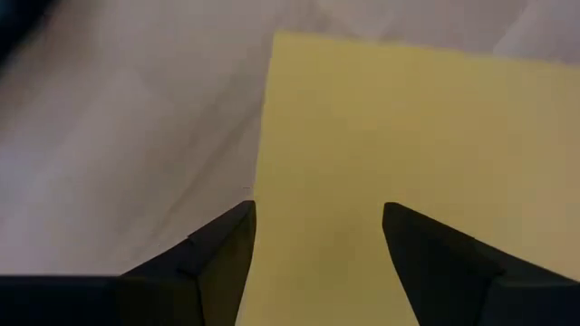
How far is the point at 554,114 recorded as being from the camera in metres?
0.13

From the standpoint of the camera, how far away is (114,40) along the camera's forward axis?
0.13 metres

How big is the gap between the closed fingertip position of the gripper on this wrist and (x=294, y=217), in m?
0.02

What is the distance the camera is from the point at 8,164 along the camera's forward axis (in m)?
0.13

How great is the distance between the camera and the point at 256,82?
13.1cm

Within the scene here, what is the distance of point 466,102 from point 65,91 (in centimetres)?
17.9

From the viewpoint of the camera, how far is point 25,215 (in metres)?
0.13

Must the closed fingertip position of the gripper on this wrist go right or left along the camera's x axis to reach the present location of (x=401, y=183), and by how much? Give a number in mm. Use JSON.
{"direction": "right", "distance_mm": 37}

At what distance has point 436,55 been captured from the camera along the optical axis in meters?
0.13

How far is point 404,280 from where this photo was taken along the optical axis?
0.09 meters

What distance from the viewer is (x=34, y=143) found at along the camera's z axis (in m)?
0.13

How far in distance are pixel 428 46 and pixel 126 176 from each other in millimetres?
147

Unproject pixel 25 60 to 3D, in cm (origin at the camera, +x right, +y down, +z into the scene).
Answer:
(-11.9, -4.7, 13.0)

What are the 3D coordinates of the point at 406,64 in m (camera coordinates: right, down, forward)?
(0.051, -0.045, 0.130)

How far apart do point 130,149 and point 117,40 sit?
5.0cm

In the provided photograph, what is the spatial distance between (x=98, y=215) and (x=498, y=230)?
17.6cm

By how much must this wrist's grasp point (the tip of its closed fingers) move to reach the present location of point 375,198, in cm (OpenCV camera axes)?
(2.6, -0.5, 1.7)

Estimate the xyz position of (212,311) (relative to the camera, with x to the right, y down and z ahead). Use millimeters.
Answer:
(-18, 33, 65)

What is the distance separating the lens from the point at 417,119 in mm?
129

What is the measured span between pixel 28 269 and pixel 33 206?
27 millimetres

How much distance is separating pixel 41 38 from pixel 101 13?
0.03 meters

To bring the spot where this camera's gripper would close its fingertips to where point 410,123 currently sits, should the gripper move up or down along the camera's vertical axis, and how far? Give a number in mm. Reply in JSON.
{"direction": "up", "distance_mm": 38}
